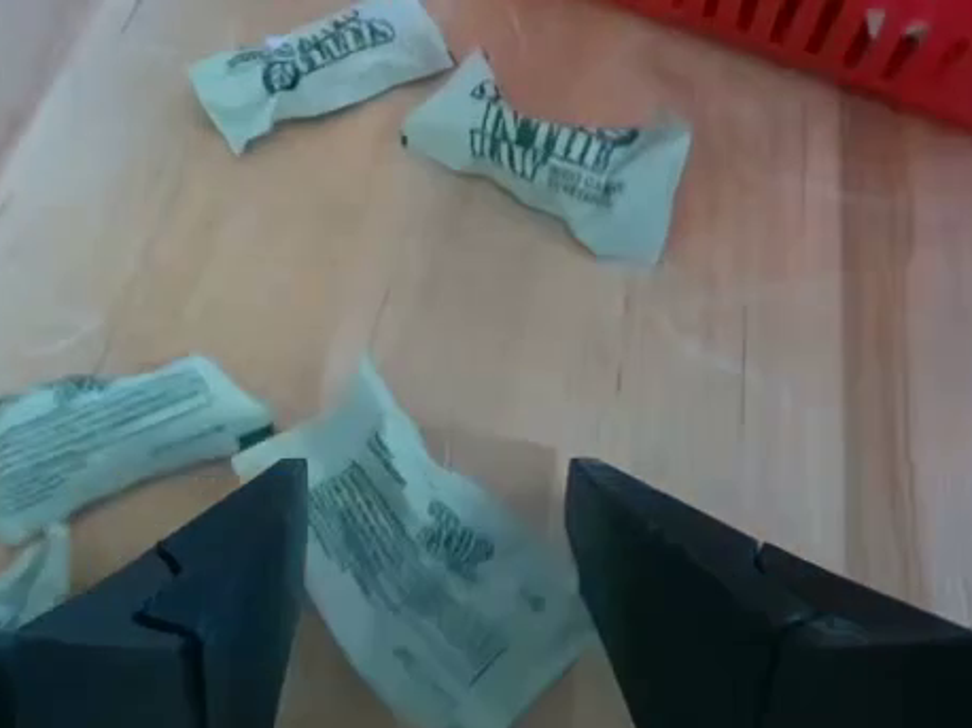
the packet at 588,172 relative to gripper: right 2.5 cm / up 4.7 cm / forward 3.4 cm
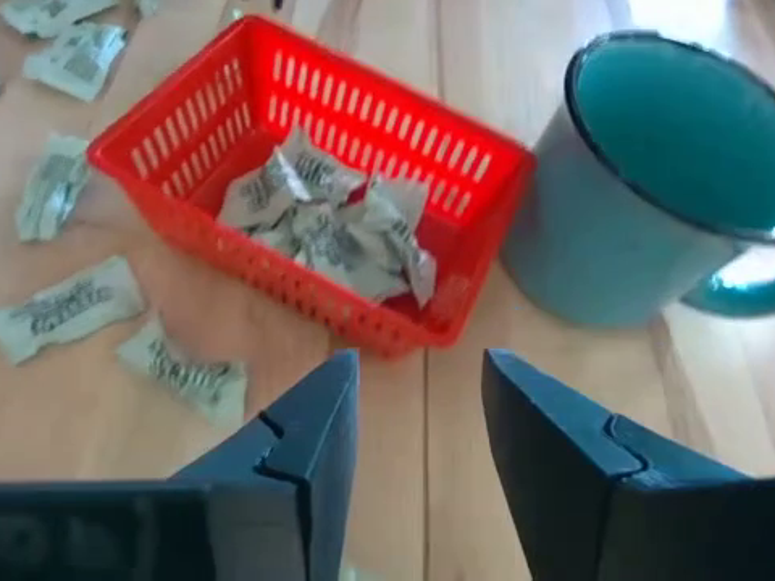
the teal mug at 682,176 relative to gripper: right 13.6 cm / up 1.6 cm / forward 16.5 cm
